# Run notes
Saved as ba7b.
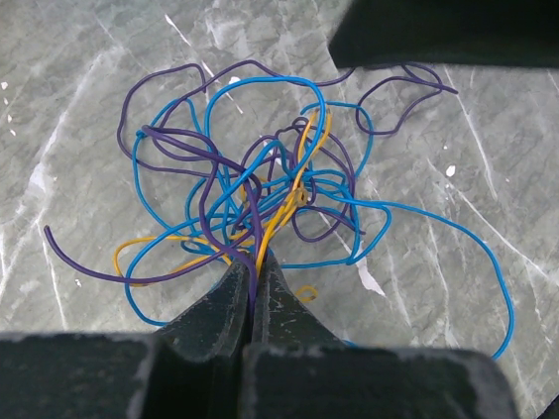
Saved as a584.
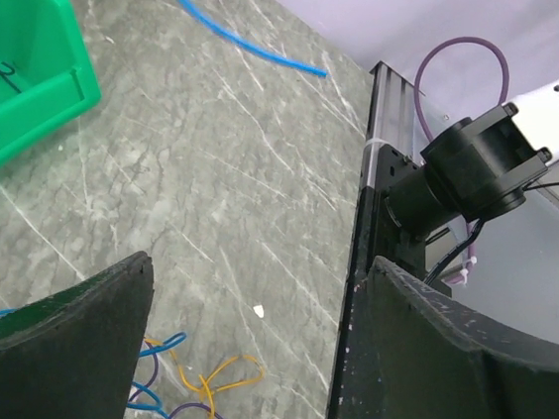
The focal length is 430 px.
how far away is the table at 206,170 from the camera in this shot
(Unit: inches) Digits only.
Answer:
14.1
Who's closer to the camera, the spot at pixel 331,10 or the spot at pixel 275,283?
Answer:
spot at pixel 275,283
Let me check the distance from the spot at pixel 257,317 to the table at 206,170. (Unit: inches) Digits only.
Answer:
5.0
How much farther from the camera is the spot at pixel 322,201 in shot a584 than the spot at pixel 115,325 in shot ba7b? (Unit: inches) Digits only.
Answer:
8.2
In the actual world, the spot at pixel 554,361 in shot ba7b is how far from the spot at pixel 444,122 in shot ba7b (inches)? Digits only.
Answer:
6.0
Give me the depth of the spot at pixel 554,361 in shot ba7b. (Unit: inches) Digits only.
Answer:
9.5
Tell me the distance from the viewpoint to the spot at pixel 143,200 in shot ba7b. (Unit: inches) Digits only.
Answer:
9.0
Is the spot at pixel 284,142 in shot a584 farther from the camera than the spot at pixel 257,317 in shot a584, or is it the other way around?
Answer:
spot at pixel 284,142 in shot a584
